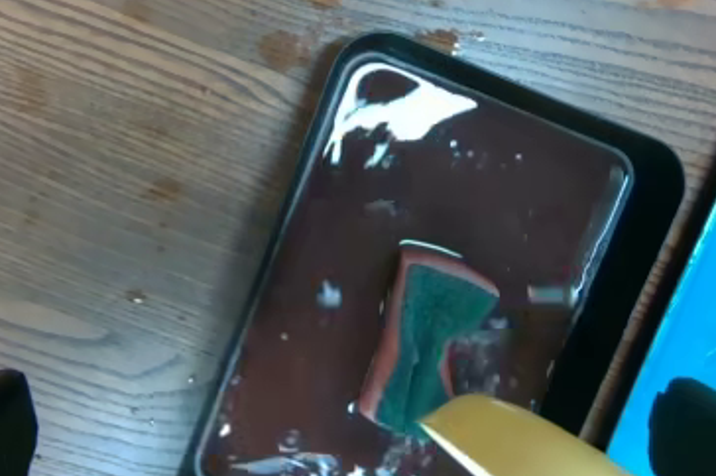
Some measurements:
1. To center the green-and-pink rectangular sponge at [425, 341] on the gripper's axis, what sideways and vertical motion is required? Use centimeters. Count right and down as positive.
4.3, 14.8
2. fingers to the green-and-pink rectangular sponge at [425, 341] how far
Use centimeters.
24.4
